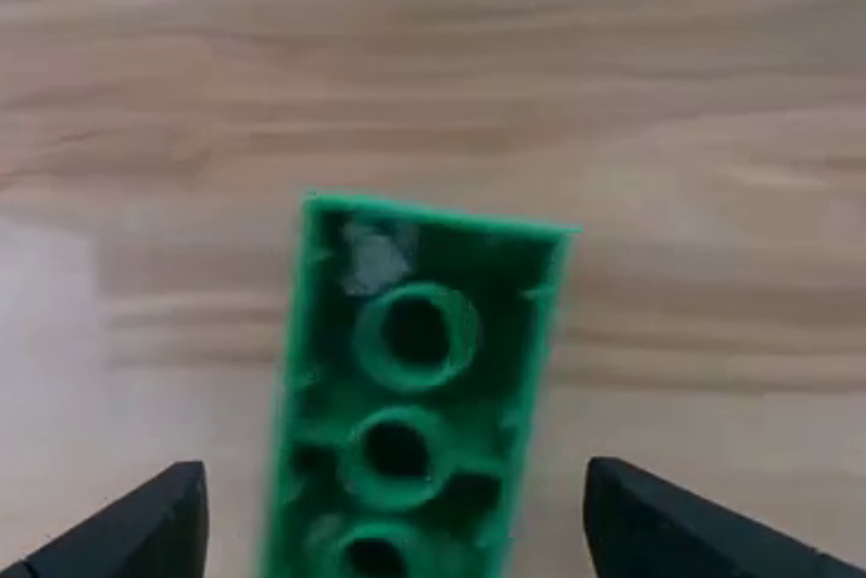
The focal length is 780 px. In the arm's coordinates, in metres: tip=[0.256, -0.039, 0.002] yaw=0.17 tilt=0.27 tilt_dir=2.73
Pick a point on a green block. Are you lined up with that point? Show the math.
Green block: at (400, 443)
Going straight down, the gripper lands at: (405, 490)
Gap right in the image: about -0.001 m
Gap up in the image: about 0.007 m
Image right, in the arm's axes = (cos(yaw), sin(yaw)) = (cos(0.17), sin(0.17)) = (0.986, 0.169)
Image up, in the arm's axes = (-sin(yaw), cos(yaw)) = (-0.169, 0.986)
Move = gap right * image right + gap up * image up = -0.001 * (0.986, 0.169) + 0.007 * (-0.169, 0.986) = (-0.002, 0.007) m
Target = tip + move = (0.256, -0.039) + (-0.002, 0.007) = (0.254, -0.032) m
Distance to move = sqrt((-0.002)^2 + 0.007^2) = 0.007 m
Lined up (within 0.02 m)? 0.007 < 0.02, so yes
